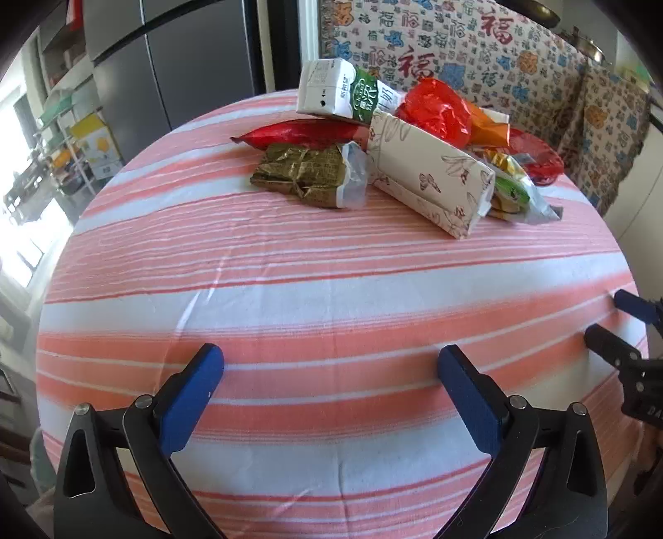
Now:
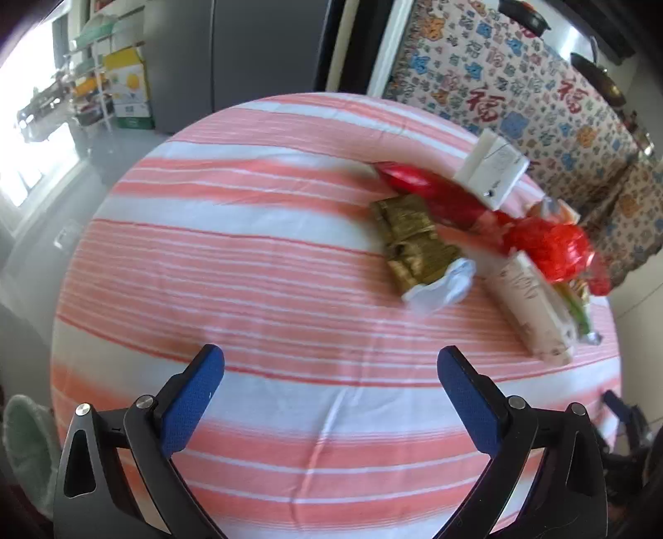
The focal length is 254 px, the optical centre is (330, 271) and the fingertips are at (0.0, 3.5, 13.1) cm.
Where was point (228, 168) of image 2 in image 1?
[151, 177]
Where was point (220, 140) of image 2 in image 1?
[149, 161]
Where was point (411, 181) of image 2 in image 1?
[274, 134]
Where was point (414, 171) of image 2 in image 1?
[276, 126]
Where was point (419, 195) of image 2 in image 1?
[285, 141]
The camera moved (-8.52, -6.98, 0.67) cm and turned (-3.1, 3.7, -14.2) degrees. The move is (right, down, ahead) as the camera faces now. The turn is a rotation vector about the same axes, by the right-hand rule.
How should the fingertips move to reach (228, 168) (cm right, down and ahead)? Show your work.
Match in image 1: (151, 177)
Lens distortion: too large to triangulate
Depth ~ 17.3 cm
Right of the camera ~ -7.8 cm
Down from the camera ~ -7.9 cm
Offset = (right, down, depth) - fingertips = (-7.8, -7.9, 17.3) - (0.0, 3.5, 13.1) = (-7.8, -11.4, 4.2) cm
Between the fingers? no
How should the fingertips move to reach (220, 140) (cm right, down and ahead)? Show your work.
Match in image 1: (149, 161)
Lens distortion: too large to triangulate
Depth ~ 19.1 cm
Right of the camera ~ -9.9 cm
Down from the camera ~ -11.8 cm
Offset = (right, down, depth) - fingertips = (-9.9, -11.8, 19.1) - (0.0, 3.5, 13.1) = (-9.9, -15.3, 6.0) cm
Between the fingers? no
